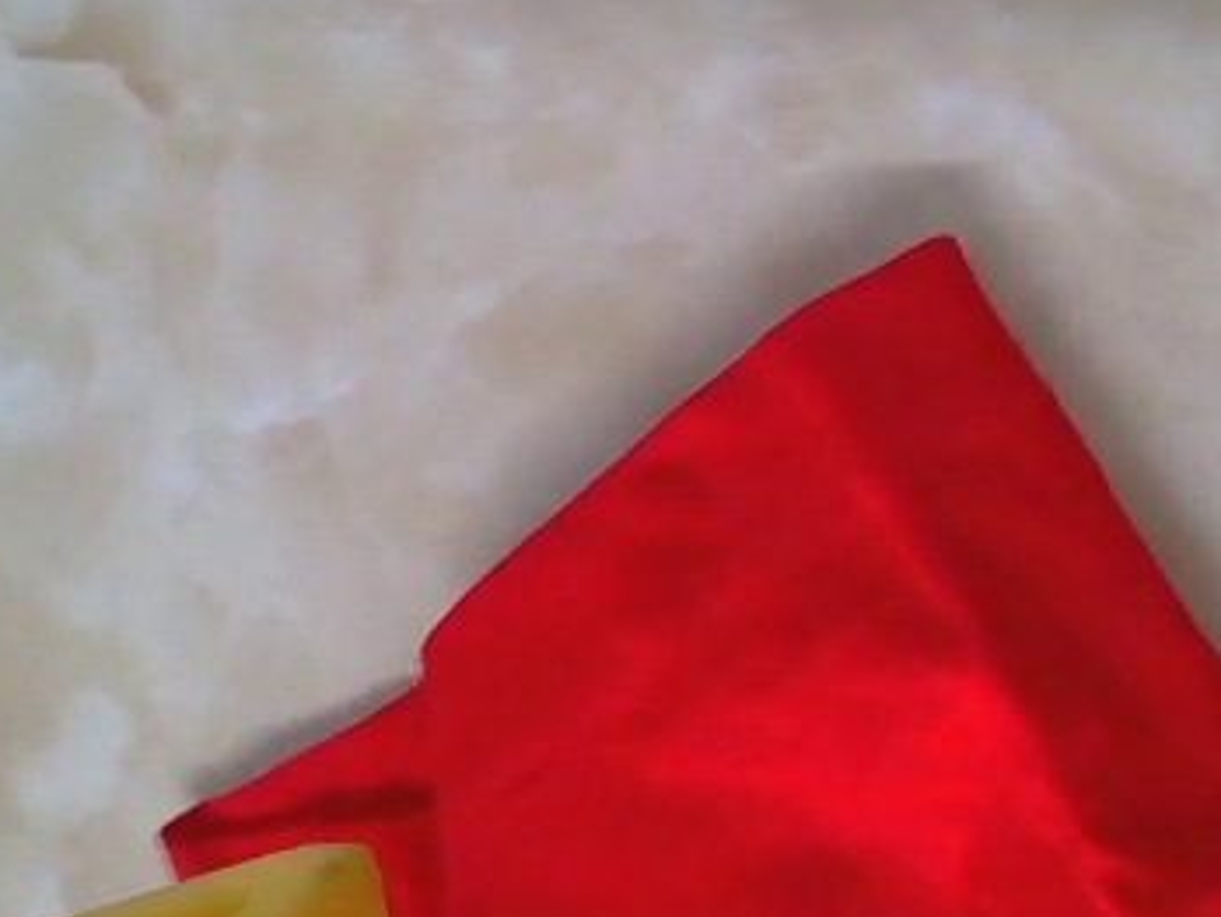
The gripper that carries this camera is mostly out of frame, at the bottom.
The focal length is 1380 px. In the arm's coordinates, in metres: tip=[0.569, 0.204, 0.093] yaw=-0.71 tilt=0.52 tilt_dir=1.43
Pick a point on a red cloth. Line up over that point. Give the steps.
Red cloth: pixel (813, 806)
Spot straight below the gripper: (974, 696)
Error right in the picture ≈ -0.020 m
Error up in the picture ≈ -0.016 m
Picture right, in the arm's axes = (cos(yaw), sin(yaw)) = (cos(-0.71), sin(-0.71)) = (0.758, -0.652)
Picture up, in the arm's axes = (-sin(yaw), cos(yaw)) = (0.652, 0.758)
Move = error right × picture right + error up × picture up = -0.020 × (0.758, -0.652) + (-0.016) × (0.652, 0.758) = (-0.026, 0.001) m
Target = tip + move = (0.569, 0.204) + (-0.026, 0.001) = (0.543, 0.205) m
Distance to move = √((-0.026)² + 0.001²) = 0.026 m
Lined up to begin with (within 0.02 m)? 0.026 ≥ 0.02, so no
